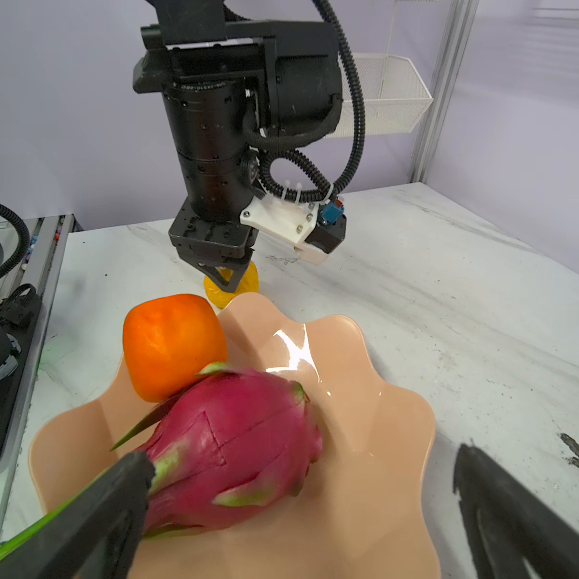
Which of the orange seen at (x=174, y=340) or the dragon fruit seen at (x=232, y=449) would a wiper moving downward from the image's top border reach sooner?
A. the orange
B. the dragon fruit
A
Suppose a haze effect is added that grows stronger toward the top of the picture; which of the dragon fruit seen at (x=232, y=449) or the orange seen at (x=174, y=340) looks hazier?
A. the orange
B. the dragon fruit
A
